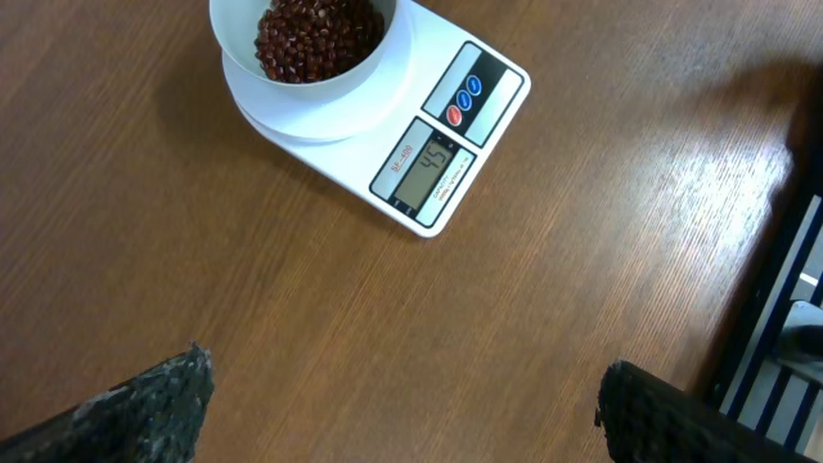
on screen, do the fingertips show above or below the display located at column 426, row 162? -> below
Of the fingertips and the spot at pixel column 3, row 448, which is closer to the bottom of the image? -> the spot at pixel column 3, row 448
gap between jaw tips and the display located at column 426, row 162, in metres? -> 0.235 metres
